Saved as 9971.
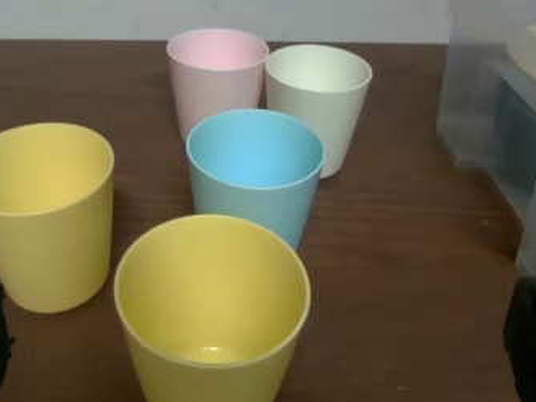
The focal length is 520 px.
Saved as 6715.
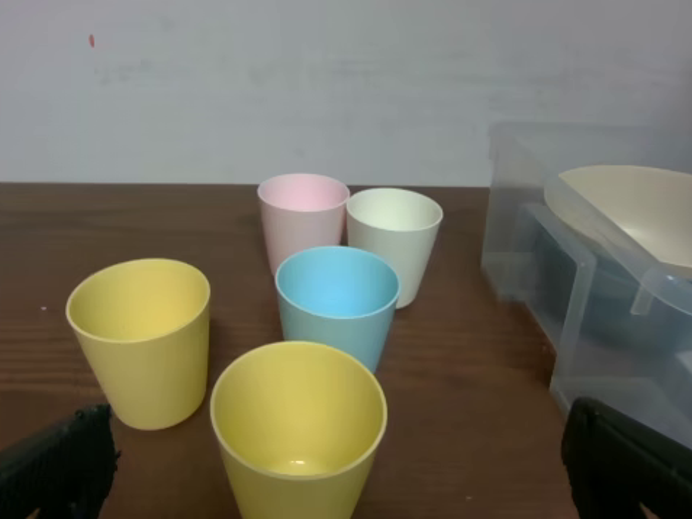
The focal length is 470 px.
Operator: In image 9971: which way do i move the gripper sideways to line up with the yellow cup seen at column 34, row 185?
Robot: left
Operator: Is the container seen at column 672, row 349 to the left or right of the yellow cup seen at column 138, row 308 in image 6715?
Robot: right
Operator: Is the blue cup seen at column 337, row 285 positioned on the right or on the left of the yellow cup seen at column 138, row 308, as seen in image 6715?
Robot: right
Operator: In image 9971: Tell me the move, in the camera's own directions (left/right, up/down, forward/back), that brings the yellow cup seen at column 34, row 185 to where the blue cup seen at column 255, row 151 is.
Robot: right 12.5 cm, up 1.8 cm, forward 2.8 cm
